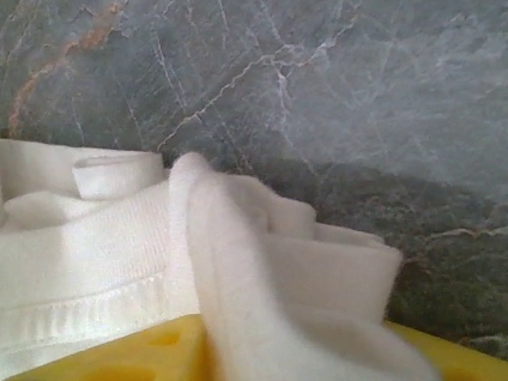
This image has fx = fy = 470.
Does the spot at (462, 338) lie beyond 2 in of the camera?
Yep.
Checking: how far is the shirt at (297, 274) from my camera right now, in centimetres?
Approximately 7.4 cm.
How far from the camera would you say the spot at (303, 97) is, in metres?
Approximately 0.097 m.
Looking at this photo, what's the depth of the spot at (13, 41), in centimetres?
Approximately 17.7 cm.
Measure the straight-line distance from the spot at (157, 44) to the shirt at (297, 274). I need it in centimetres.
Approximately 8.0 cm.
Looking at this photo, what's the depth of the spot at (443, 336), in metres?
Approximately 0.084 m.
